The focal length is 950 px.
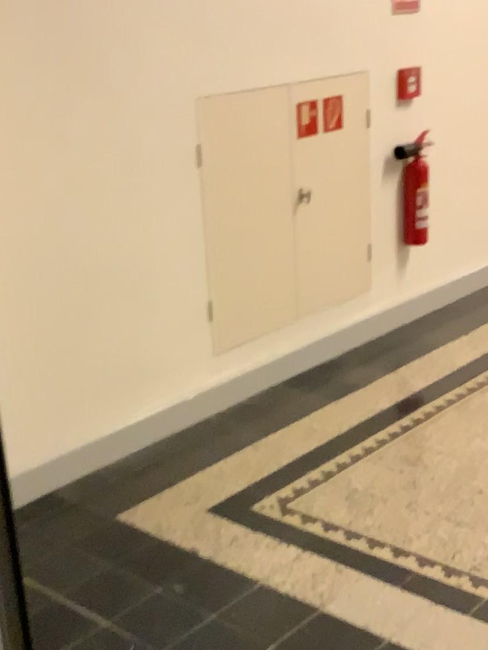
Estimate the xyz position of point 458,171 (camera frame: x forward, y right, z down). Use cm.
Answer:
(502, 110, -79)

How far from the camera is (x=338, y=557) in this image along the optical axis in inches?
107

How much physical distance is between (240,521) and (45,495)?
69 cm

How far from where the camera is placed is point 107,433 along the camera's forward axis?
3430 millimetres

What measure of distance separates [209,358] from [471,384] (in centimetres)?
108

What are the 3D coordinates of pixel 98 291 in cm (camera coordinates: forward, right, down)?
(329, -50, -12)

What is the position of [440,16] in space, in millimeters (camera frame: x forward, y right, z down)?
(4692, 935, -1475)

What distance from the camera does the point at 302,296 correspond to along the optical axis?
4.22m

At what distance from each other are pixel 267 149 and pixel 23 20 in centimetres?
126

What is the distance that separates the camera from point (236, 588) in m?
2.58

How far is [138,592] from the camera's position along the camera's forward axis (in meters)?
2.58

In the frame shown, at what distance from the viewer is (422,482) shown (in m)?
3.15

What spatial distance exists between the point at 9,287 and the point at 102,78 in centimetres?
77

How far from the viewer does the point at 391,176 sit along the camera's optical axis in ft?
15.1

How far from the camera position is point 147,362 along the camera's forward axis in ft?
11.6

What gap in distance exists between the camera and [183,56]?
3.44 meters
